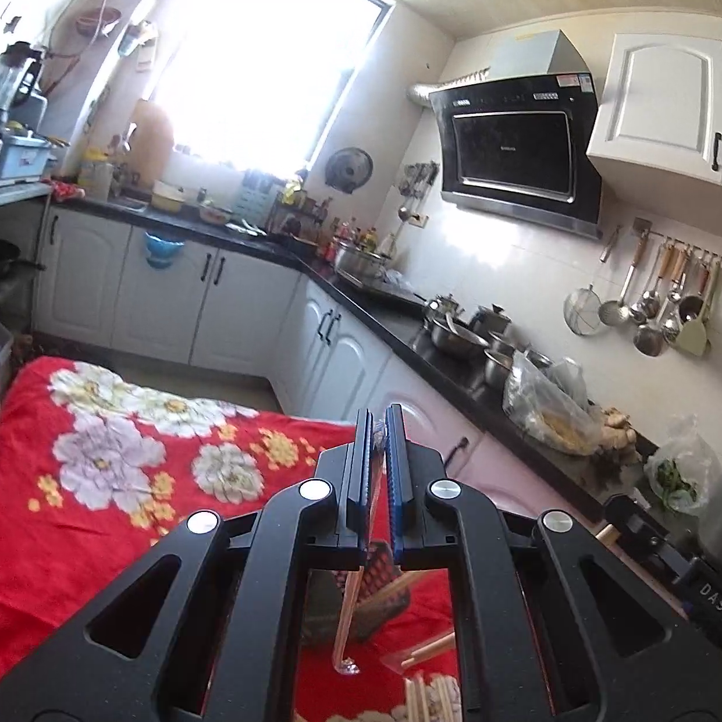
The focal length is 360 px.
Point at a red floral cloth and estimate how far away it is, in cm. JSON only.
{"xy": [93, 465], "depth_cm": 34.0}
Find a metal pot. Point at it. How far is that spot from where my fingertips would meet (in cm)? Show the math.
Where the fingertips would meet: pixel (372, 430), depth ≈ 13.1 cm
Metal pot: pixel (352, 260), depth ≈ 164.5 cm
Ahead = object depth - fingertip depth = 164.5 - 13.1 = 151.4 cm
Right of the fingertips ≈ -9.5 cm
Down from the fingertips ≈ -38.8 cm
Straight-line distance = √(ahead² + right² + down²) = √(151.4² + (-9.5)² + (-38.8)²) = 156.6 cm
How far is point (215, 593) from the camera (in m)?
0.050
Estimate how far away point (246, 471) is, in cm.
48.0
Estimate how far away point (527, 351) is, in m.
1.229
